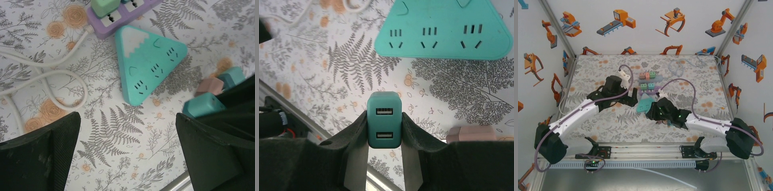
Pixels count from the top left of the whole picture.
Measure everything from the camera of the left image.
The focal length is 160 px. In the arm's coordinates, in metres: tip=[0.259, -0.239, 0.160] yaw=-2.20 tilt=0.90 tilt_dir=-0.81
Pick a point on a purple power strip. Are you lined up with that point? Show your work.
Purple power strip: pixel (119, 18)
Where the gripper would land if lowered vertically: (111, 106)
Gap right in the image: about 0.009 m
Gap up in the image: about 0.152 m
Image right, in the arm's axes = (cos(yaw), sin(yaw)) = (cos(-2.20), sin(-2.20)) = (-0.589, -0.808)
Image up, in the arm's axes = (-sin(yaw), cos(yaw)) = (0.808, -0.589)
Move = gap right * image right + gap up * image up = 0.009 * (-0.589, -0.808) + 0.152 * (0.808, -0.589) = (0.118, -0.097) m
Goal = tip + move = (0.259, -0.239) + (0.118, -0.097) = (0.377, -0.336) m
Length of the move = sqrt(0.118^2 + (-0.097)^2) = 0.153 m
Lined up (within 0.02 m)? 0.153 >= 0.02, so no
